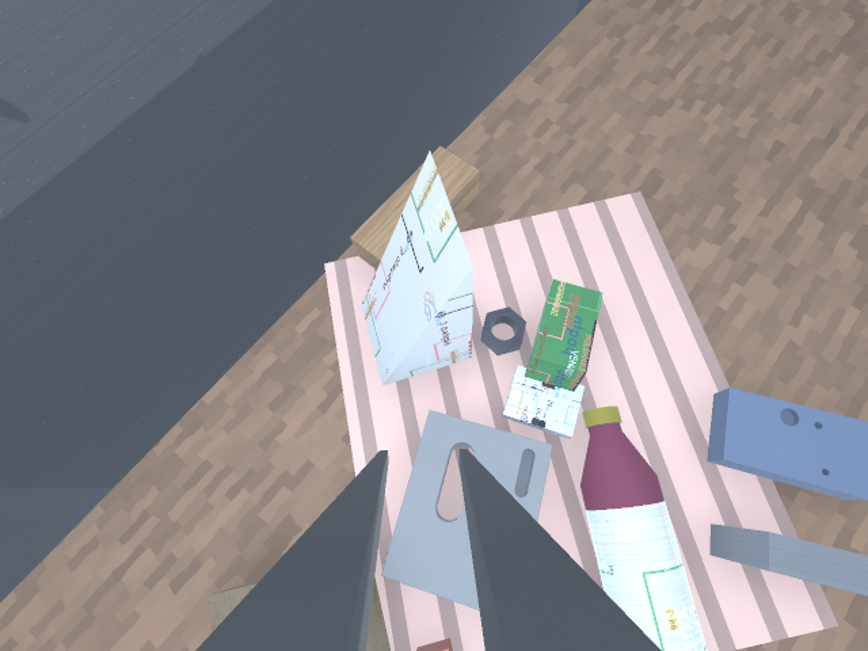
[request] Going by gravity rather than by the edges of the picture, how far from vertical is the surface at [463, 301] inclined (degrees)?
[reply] 0 deg
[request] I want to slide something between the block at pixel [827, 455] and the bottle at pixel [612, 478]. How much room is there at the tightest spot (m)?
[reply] 0.06 metres
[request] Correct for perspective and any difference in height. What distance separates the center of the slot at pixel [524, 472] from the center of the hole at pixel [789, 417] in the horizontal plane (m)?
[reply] 0.22 metres
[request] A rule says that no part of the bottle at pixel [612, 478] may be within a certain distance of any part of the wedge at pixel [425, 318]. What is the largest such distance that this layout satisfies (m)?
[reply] 0.11 metres
